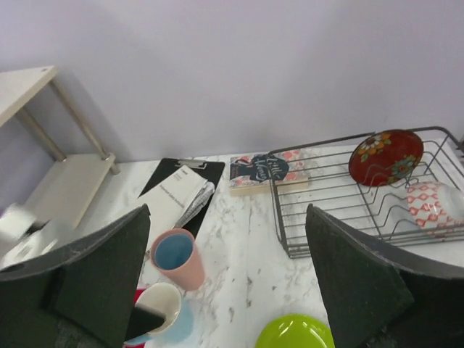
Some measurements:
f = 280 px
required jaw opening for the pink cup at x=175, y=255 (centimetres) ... 8
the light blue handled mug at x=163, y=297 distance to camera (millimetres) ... 507
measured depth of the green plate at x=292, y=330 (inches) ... 20
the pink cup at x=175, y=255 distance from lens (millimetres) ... 583
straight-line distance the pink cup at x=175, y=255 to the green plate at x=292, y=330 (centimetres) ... 26
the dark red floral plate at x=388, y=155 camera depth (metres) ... 0.63
